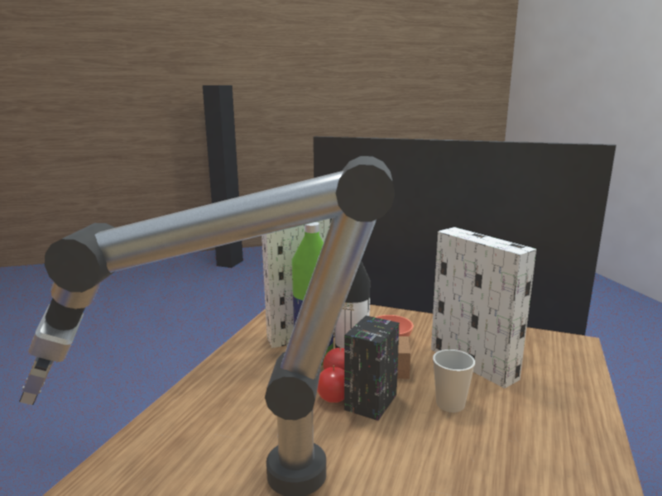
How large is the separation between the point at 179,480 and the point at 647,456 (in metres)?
1.955

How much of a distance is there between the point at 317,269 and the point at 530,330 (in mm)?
803

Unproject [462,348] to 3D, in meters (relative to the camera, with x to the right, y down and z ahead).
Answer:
(0.283, 0.217, 1.080)

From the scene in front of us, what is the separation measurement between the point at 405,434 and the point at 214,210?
528 millimetres

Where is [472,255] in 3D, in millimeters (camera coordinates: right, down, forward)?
(285, 14, 1011)

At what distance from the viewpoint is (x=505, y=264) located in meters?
0.951

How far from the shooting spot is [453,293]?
107.0cm

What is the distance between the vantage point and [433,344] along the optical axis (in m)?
1.150

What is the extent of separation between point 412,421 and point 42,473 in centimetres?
168.0

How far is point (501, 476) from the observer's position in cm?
78.0

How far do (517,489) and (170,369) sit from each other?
7.157 ft

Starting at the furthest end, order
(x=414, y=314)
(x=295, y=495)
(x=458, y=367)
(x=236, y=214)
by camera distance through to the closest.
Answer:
(x=414, y=314), (x=458, y=367), (x=295, y=495), (x=236, y=214)

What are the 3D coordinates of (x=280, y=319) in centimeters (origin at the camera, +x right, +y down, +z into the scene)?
(-11.8, 16.6, 115.7)

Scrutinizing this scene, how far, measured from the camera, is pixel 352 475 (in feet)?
2.569

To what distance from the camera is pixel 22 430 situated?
214.3cm

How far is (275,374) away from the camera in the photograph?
2.309 ft

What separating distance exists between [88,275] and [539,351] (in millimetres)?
965

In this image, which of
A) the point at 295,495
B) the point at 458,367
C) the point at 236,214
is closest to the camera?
the point at 236,214

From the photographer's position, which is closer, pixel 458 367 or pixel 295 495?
pixel 295 495

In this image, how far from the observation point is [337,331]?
3.572ft

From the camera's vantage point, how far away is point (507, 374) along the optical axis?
1000mm

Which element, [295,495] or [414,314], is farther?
[414,314]
